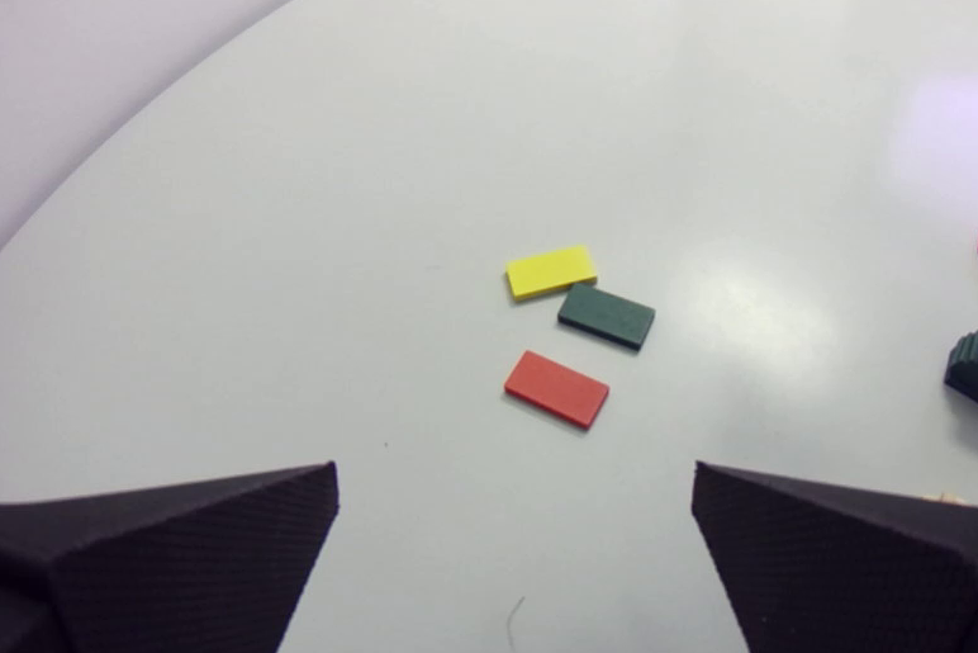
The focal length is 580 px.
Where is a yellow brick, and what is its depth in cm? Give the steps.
Pixel: (550, 271)
Opposite edges: (509, 282), (592, 261)
Apparent span = sqrt((592 - 509)**2 + (282 - 261)**2) = 86 px
Actual span ~ 4.2 cm
Depth = focal length * actual span / apparent span = 580 * 4.2 / 86 = 28.3 cm
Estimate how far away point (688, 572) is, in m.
0.206
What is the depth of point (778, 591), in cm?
7.6
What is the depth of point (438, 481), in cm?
23.9
